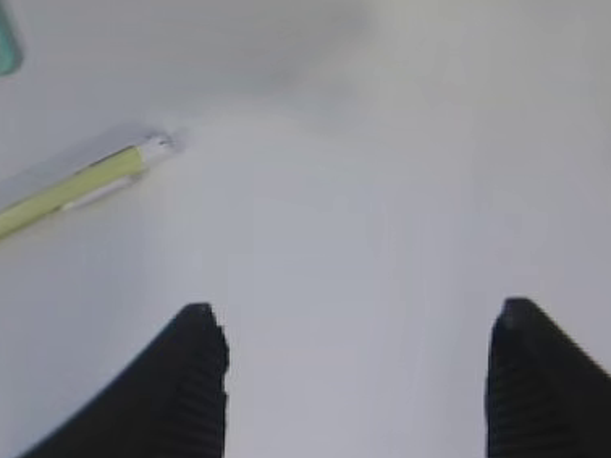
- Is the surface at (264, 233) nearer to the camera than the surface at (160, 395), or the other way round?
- The surface at (160, 395).
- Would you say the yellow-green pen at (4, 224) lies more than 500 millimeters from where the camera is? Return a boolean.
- False
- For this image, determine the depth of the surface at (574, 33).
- Approximately 342 millimeters.
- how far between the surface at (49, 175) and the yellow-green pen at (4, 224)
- Approximately 26 millimeters.
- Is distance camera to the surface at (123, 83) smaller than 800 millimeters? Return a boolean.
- True
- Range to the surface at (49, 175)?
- Approximately 322 millimeters.
